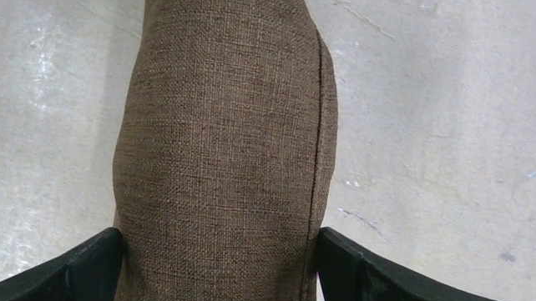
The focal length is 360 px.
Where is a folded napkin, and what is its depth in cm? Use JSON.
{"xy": [222, 152], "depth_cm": 12.1}
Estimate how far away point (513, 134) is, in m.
0.216
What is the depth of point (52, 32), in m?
0.178
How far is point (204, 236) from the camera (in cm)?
11.9
